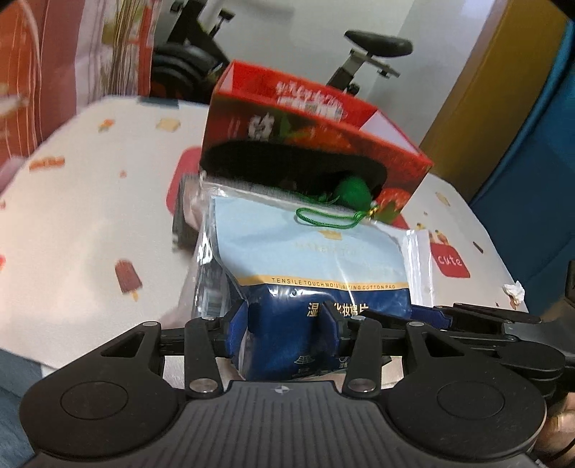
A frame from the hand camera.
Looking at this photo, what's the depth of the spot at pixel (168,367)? 0.176 meters
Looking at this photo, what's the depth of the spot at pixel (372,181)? 0.317 meters
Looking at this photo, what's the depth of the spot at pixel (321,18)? 0.838 meters
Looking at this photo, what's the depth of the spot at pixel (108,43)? 0.350 meters
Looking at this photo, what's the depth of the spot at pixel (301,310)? 0.142 meters
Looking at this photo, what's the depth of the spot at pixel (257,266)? 0.147 meters
